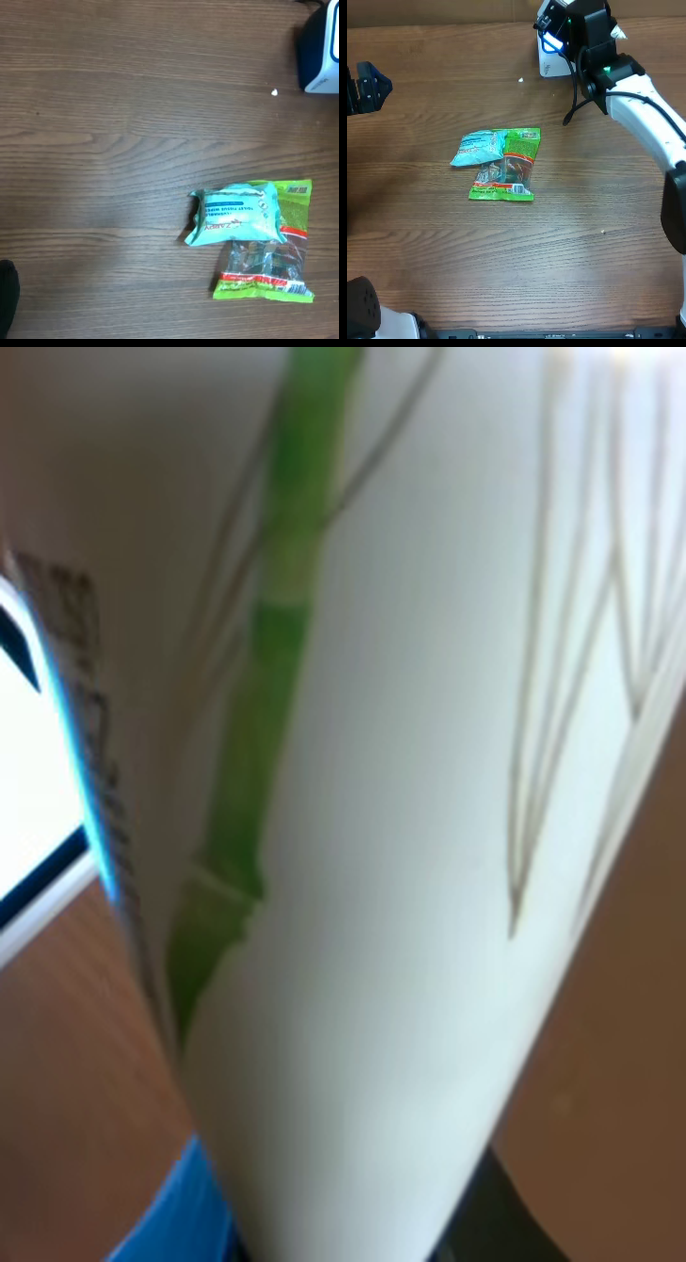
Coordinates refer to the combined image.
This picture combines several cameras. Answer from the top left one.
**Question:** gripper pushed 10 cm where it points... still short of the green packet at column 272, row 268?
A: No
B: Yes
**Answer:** B

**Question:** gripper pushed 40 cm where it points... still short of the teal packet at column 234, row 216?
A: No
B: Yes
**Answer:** A

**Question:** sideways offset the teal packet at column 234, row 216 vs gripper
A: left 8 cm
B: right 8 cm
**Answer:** B

